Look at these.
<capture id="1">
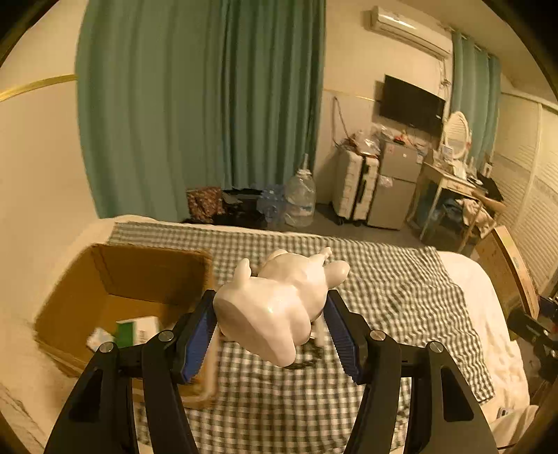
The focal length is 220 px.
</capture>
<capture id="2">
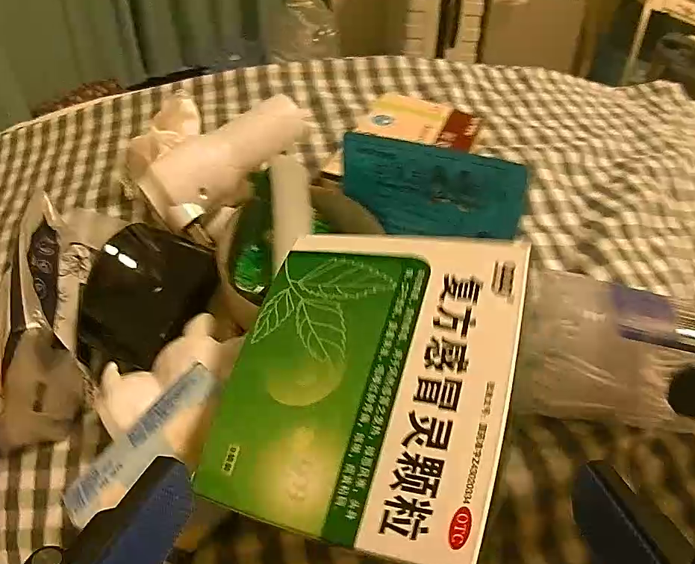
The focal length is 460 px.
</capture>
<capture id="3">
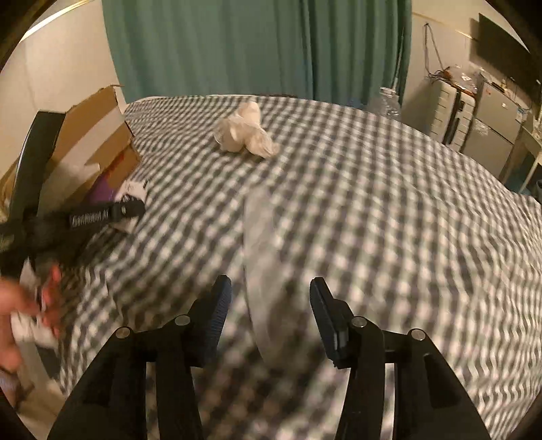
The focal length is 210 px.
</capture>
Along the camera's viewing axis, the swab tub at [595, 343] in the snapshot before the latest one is 0.15m out.
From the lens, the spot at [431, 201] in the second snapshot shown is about 0.22m away.
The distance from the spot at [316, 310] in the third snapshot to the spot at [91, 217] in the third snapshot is 0.16m.
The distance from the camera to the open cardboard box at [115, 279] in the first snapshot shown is 0.36m.
